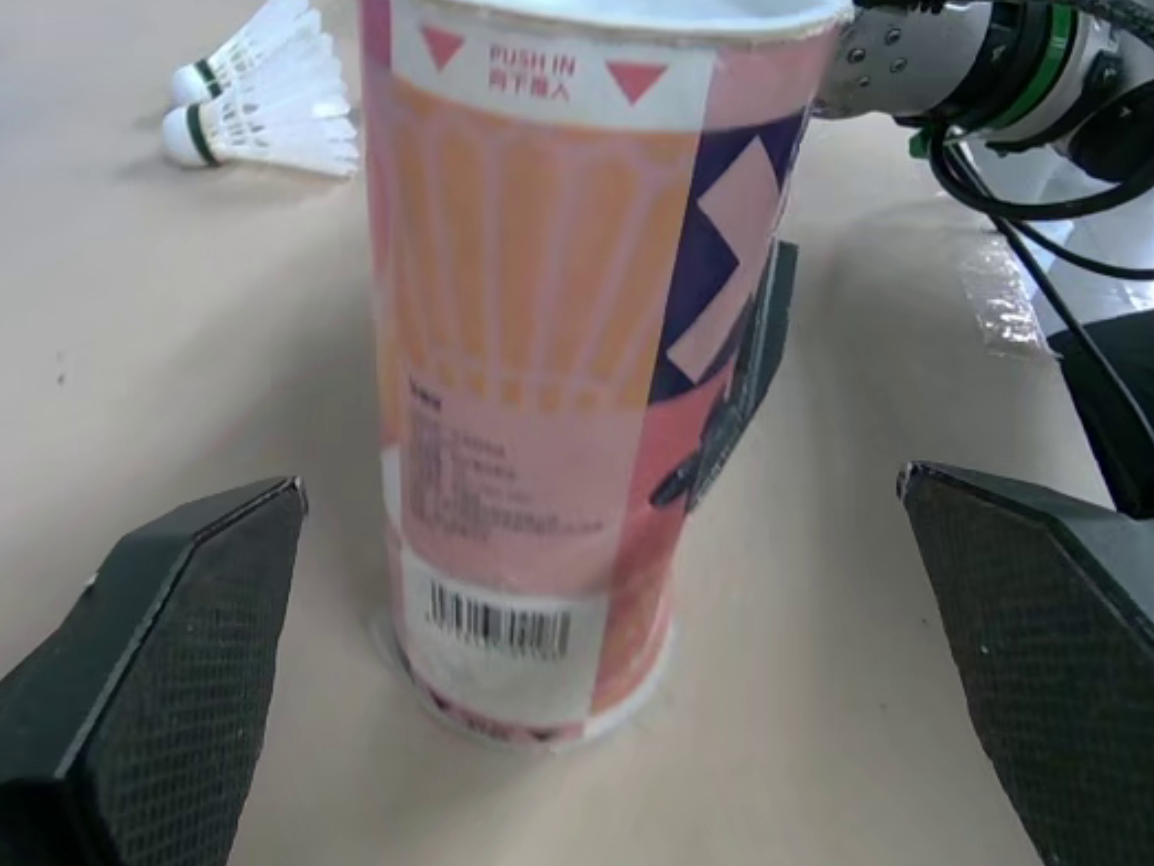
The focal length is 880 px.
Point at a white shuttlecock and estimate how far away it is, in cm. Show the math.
Position in the image: (188, 82)
Opposite edges: (172, 89), (309, 2)
Span in pixels = √((309 − 172)² + (89 − 2)²) = 162 px
Physical span ≈ 8.1 cm
Depth = focal length × physical span / span in pixels = 880 × 8.1 / 162 = 44.0 cm
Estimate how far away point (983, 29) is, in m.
0.276
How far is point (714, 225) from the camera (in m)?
0.115
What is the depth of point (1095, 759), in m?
0.068
